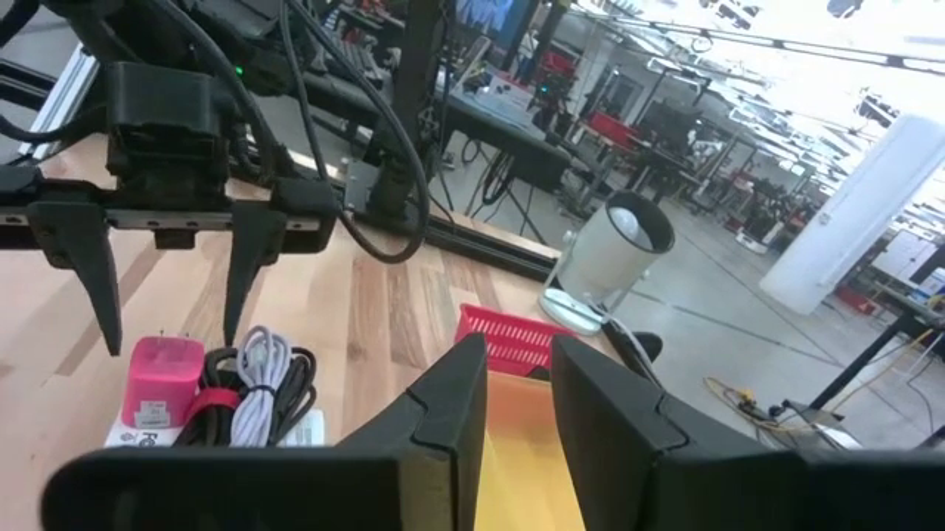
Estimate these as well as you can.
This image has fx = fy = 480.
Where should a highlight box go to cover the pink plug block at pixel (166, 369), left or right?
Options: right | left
left

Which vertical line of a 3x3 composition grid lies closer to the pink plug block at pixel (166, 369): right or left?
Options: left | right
left

